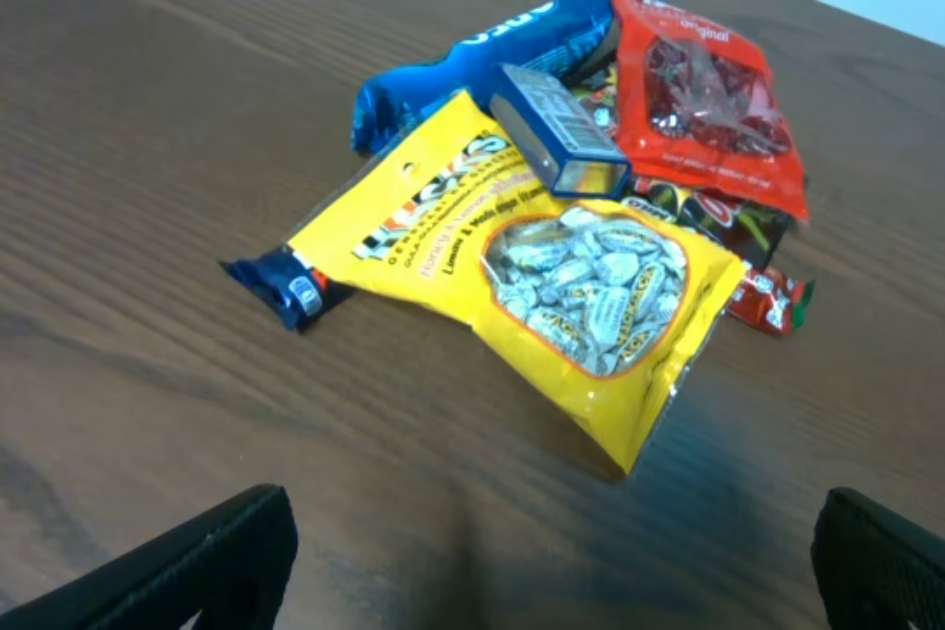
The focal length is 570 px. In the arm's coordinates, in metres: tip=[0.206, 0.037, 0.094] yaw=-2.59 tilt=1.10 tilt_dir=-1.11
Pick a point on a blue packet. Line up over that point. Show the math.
Blue packet: at (548, 37)
Spot straight below the gripper: (485, 618)
Error right in the image ≈ 0.008 m
Error up in the image ≈ 0.271 m
Image right, in the arm's axes = (cos(yaw), sin(yaw)) = (cos(-2.59), sin(-2.59)) = (-0.852, -0.524)
Image up, in the arm's axes = (-sin(yaw), cos(yaw)) = (0.524, -0.852)
Move = error right × image right + error up × image up = 0.008 × (-0.852, -0.524) + 0.271 × (0.524, -0.852) = (0.135, -0.235) m
New position = tip + move = (0.206, 0.037) + (0.135, -0.235) = (0.341, -0.198) m
Distance to move = √(0.135² + (-0.235)²) = 0.271 m
Lined up to begin with (within 0.02 m)? 0.271 ≥ 0.02, so no
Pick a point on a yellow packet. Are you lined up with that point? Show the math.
Yellow packet: at (587, 287)
Spot straight below the gripper: (485, 618)
Error right in the image ≈ 0.028 m
Error up in the image ≈ 0.112 m
Image right, in the arm's axes = (cos(yaw), sin(yaw)) = (cos(-2.59), sin(-2.59)) = (-0.852, -0.524)
Image up, in the arm's axes = (-sin(yaw), cos(yaw)) = (0.524, -0.852)
Move = error right × image right + error up × image up = 0.028 × (-0.852, -0.524) + 0.112 × (0.524, -0.852) = (0.035, -0.110) m
New position = tip + move = (0.206, 0.037) + (0.035, -0.110) = (0.241, -0.073) m
Distance to move = √(0.035² + (-0.110)²) = 0.115 m
Lined up (within 0.02 m)? 0.115 ≥ 0.02, so no
